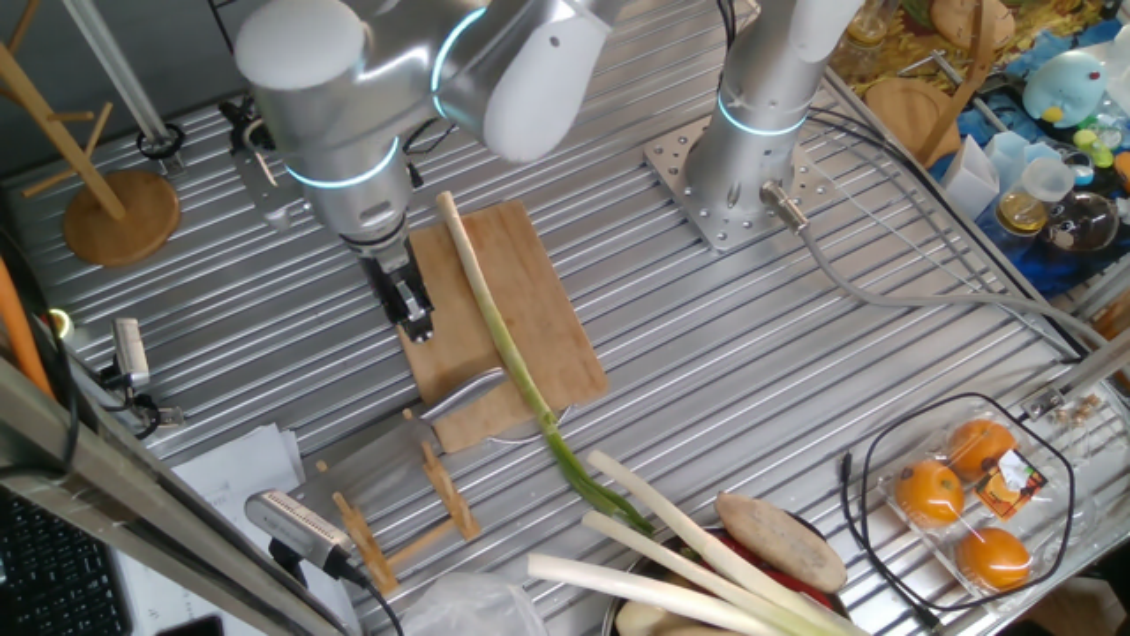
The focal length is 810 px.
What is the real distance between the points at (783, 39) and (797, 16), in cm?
4.8
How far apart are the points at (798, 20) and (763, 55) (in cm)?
8.3
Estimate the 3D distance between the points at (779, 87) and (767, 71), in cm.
2.8
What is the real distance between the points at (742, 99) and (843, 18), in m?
0.163
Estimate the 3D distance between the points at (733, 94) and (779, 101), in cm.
6.3
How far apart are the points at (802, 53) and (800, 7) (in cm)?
7.9
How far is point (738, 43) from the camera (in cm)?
102.5
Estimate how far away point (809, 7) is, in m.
0.887
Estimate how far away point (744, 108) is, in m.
1.066
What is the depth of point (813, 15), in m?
0.895
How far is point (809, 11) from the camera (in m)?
0.891
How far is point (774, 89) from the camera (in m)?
1.019
